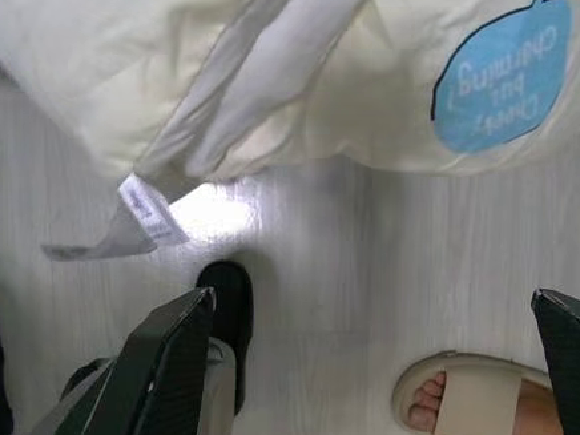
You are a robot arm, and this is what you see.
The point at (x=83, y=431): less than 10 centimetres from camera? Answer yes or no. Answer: yes
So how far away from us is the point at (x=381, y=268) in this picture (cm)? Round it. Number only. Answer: 65
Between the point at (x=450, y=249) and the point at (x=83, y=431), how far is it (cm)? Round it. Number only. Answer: 61
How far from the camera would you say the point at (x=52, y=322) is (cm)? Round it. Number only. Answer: 64
